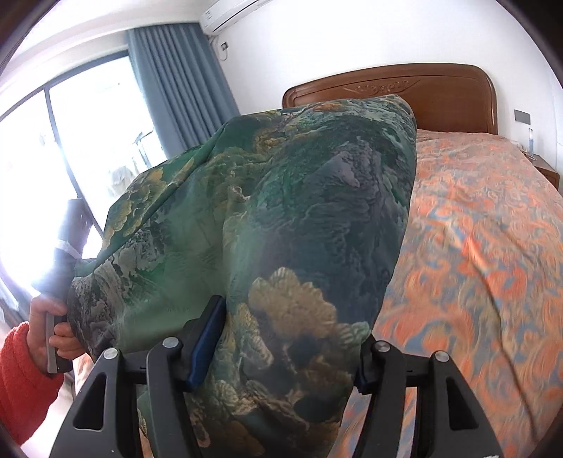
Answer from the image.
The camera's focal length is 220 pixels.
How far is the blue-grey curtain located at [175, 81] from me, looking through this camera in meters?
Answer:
1.47 m.
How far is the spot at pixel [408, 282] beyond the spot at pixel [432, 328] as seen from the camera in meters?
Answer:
0.07 m.
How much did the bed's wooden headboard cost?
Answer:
Can't tell from the photo.
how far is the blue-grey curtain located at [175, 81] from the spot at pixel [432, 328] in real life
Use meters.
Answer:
2.38 m.
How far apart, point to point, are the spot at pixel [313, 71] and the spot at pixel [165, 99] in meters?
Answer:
1.31 m.
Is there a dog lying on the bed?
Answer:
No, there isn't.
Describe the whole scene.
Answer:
A dark green patterned piece of fabric is held up in a bedroom, with black gripper parts along the bottom of the view and a hand in a red sleeve at the left. Behind it is a bed with an orange and grey patterned cover and a brown wooden headboard. A bright window with a curtain is on the left, and an air conditioner is mounted high on the white wall.
